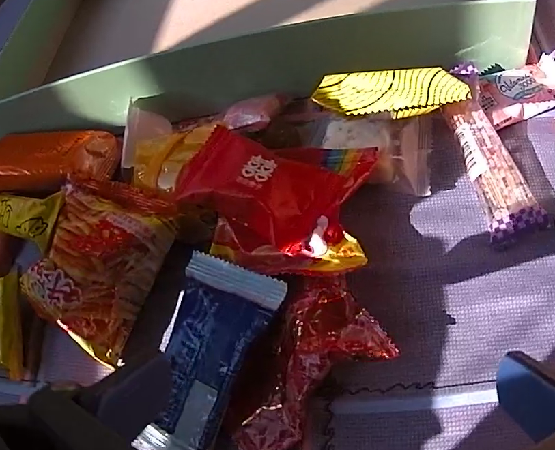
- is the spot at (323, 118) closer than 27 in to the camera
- Yes
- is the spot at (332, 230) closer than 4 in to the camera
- No
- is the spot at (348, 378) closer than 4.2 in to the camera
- No
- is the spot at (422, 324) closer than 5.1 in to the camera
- No
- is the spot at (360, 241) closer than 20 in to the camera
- Yes
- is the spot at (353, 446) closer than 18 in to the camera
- Yes
